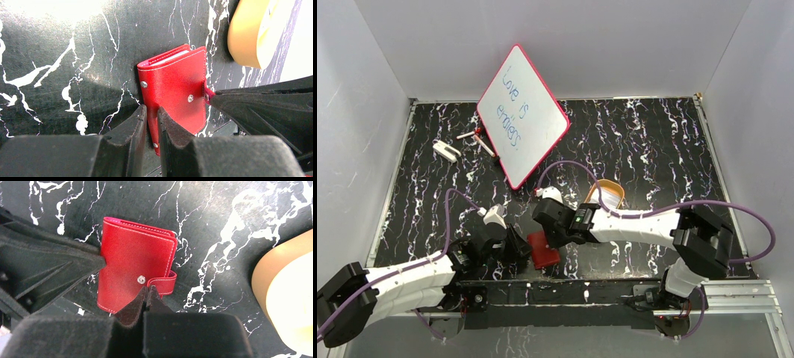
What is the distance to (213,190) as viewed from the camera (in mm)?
144

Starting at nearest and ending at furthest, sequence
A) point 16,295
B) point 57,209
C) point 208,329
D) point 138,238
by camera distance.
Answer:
point 208,329 → point 16,295 → point 138,238 → point 57,209

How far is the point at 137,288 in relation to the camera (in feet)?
0.562

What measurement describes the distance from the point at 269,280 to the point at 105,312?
18.9cm

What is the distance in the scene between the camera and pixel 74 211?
0.563ft

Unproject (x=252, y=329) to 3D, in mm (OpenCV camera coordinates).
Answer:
(115, 71, 190)

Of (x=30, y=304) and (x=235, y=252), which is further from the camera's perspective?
(x=235, y=252)

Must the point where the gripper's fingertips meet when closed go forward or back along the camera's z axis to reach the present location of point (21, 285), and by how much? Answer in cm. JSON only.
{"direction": "back", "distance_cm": 2.8}

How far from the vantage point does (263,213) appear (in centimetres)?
14.4

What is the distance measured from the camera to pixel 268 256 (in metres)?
0.143

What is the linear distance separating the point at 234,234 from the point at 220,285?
0.182 ft

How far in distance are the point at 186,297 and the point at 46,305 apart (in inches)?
5.48

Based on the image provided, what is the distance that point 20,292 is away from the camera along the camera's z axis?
118mm

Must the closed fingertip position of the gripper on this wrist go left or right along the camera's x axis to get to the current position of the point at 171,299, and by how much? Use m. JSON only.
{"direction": "right", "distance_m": 0.025}

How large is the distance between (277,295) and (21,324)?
156 millimetres

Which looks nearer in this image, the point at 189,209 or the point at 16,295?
the point at 16,295

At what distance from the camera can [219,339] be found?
0.030 m

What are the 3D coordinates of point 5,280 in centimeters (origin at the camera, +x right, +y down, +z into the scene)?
(-10.8, 0.7, 11.3)

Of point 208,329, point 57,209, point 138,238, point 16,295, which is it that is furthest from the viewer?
point 57,209

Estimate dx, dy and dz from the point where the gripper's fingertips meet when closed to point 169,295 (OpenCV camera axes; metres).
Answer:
(0.023, 0.012, 0.042)

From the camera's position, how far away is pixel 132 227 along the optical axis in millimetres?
151

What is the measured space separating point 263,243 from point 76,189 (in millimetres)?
194

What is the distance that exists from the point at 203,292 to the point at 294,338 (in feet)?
0.286

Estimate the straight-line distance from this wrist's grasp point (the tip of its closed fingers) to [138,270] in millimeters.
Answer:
26

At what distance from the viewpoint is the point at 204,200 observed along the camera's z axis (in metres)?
0.148

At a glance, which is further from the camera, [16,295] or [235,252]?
[235,252]

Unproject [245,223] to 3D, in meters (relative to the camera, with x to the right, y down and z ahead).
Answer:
(0.084, -0.045, 0.150)
